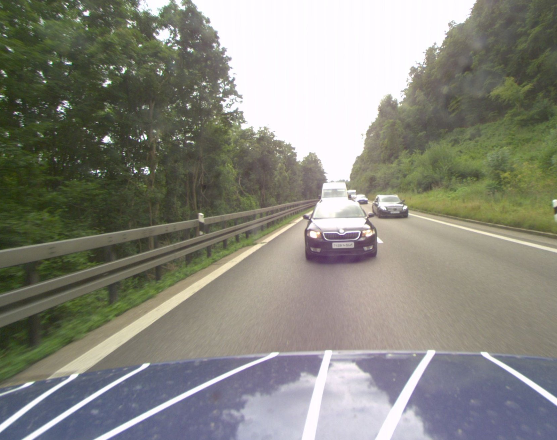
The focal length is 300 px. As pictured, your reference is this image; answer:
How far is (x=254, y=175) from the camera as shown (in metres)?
32.3

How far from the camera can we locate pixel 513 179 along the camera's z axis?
17286 mm

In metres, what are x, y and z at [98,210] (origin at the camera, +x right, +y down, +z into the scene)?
(-6.66, -0.40, 12.91)

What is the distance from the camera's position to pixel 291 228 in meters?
16.5

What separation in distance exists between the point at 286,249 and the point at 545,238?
8.23 m

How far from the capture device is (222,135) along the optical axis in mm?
21390

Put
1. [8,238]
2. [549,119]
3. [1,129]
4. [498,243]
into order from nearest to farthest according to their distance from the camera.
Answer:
[8,238] < [498,243] < [1,129] < [549,119]

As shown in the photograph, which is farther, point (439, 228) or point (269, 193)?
point (269, 193)

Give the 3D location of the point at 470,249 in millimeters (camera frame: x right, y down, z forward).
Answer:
(5418, 834, 7852)

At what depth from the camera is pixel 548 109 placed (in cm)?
4570

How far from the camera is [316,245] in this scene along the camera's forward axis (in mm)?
6892

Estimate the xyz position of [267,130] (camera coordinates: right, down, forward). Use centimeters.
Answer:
(-106, -1039, 3548)

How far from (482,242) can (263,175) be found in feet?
101

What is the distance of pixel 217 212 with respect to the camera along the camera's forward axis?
22.2 m

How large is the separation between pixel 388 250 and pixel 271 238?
5888 millimetres

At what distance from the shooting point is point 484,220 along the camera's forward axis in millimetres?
12350

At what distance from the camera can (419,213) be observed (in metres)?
21.7

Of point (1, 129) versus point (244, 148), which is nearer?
point (1, 129)

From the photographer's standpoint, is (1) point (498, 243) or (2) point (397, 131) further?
(2) point (397, 131)

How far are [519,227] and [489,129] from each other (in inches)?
2550

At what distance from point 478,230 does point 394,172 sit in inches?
2030

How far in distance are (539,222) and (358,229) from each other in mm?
6675

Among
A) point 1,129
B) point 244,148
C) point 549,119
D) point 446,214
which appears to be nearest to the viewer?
point 1,129
